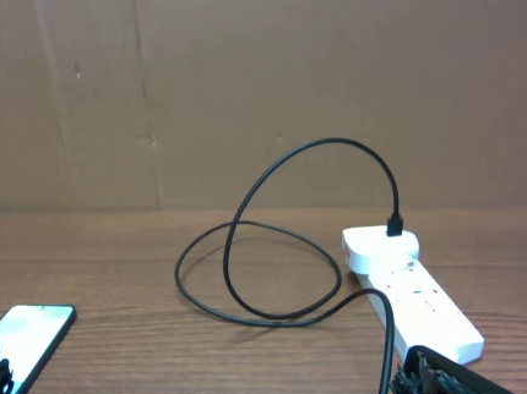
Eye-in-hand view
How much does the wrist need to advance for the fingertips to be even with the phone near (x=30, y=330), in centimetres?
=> 23.3
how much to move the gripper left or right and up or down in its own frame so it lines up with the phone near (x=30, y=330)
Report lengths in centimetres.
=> 17.7 to the left / 19.0 down
